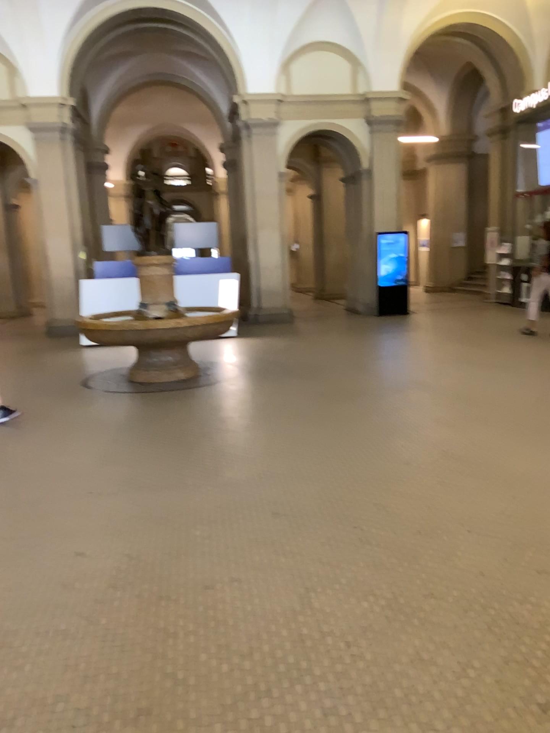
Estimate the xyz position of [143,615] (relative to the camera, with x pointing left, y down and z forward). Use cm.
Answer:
(54, 103, 249)

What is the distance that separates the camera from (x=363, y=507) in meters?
3.45

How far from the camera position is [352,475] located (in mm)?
3934

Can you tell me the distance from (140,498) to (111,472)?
57 cm

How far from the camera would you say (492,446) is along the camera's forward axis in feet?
14.1

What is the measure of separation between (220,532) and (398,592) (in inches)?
40.8

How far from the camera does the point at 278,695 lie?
2.01 meters

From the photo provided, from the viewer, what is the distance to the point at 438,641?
2.24m

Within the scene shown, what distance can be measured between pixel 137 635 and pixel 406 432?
2.87 meters

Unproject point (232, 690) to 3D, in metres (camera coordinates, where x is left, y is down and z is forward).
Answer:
(0.15, 1.10, 2.05)

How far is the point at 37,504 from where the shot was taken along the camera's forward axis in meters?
3.69

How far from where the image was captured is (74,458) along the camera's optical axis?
14.8 ft

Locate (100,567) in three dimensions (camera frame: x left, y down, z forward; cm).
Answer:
(84, 96, 290)

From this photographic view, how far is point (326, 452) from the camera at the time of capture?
4387mm

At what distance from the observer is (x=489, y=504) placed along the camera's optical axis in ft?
11.1

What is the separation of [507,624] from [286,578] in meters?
0.93

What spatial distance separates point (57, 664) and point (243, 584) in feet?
2.67
